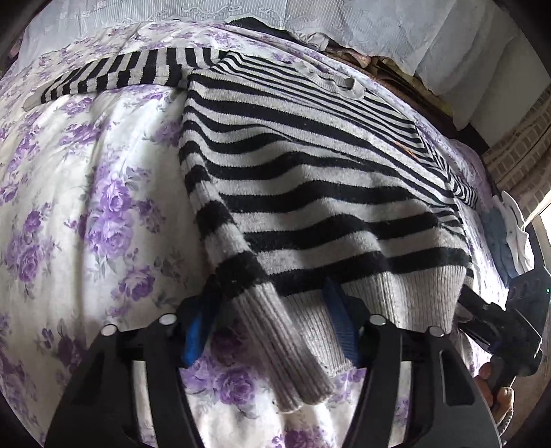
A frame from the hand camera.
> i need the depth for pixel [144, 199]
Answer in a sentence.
The picture puts pixel [144, 199] at a depth of 11.6 cm.
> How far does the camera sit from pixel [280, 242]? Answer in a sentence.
Measured from the camera, pixel [280, 242] is 12.5 cm away.
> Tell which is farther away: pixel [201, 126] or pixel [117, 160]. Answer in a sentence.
When pixel [201, 126] and pixel [117, 160] are compared by camera distance, the farther is pixel [201, 126].
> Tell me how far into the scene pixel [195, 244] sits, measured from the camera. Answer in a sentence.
In camera coordinates, pixel [195, 244] has a depth of 11.5 cm.
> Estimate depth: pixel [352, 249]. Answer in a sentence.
Seen from the camera, pixel [352, 249] lies at a depth of 11.8 cm.
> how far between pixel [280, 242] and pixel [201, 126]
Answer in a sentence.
The distance from pixel [280, 242] to pixel [201, 126] is 11.2 cm.
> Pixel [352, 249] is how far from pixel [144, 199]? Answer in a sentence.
Pixel [352, 249] lies at a distance from pixel [144, 199] of about 13.1 cm.
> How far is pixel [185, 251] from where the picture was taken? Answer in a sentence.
The camera sees pixel [185, 251] at a depth of 11.2 cm.
